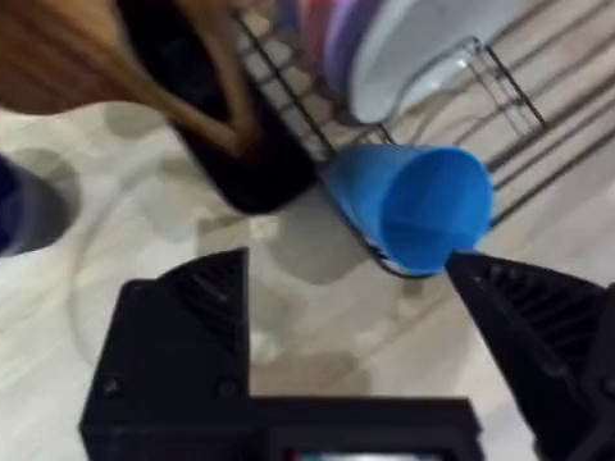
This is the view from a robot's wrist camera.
**depth of the light blue cup
I need it in m.**
The depth is 0.345 metres.

**Determine the physical width of the light blue cup. I need it in m.**
That'd be about 0.092 metres.

